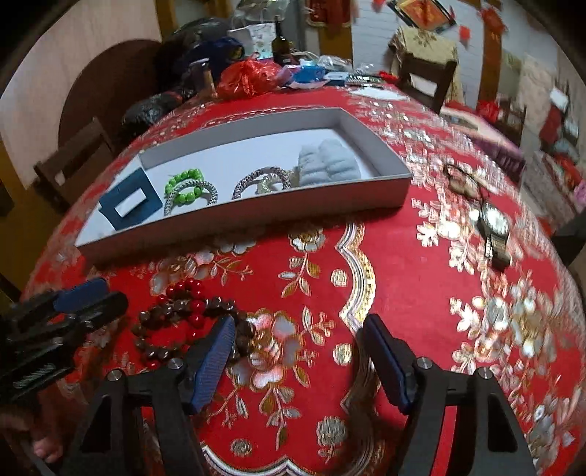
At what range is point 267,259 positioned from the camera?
160 millimetres

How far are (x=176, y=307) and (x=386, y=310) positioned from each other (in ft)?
0.439

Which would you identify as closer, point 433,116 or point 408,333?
point 408,333

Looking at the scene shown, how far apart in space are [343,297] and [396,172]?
128 mm

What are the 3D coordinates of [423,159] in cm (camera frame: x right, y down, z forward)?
(16.8, -13.1, 23.7)

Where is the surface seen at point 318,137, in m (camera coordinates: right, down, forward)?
(0.033, -0.171, 0.281)

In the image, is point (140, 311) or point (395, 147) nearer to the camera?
point (140, 311)

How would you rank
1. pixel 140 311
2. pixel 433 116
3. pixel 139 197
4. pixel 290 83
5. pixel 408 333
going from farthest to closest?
pixel 290 83 → pixel 433 116 → pixel 139 197 → pixel 140 311 → pixel 408 333

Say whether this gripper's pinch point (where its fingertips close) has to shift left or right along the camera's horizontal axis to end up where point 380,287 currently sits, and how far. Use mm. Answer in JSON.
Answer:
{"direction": "right", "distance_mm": 54}

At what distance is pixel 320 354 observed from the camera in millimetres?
117

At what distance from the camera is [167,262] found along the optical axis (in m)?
0.170

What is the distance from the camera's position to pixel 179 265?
0.543ft

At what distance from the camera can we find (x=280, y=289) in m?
0.145

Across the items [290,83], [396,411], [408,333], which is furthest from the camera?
[290,83]

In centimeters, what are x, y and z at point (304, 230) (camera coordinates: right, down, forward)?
(0.7, -2.3, 17.5)

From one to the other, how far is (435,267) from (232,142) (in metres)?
0.310

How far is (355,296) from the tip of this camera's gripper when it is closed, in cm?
4.0

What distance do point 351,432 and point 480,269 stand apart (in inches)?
5.93

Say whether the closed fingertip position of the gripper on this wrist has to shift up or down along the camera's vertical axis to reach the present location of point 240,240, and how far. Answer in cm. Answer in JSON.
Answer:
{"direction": "up", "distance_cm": 5.2}

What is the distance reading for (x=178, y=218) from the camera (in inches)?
6.12

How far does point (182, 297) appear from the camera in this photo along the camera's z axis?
0.140 metres

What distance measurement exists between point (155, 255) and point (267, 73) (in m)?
0.677

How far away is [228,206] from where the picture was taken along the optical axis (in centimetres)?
15.5

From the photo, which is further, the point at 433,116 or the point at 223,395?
the point at 433,116

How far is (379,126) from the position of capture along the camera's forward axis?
1.018ft

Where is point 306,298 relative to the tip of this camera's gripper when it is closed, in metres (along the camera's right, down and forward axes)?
(0.006, -0.013, 0.010)

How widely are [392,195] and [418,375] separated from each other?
143 millimetres
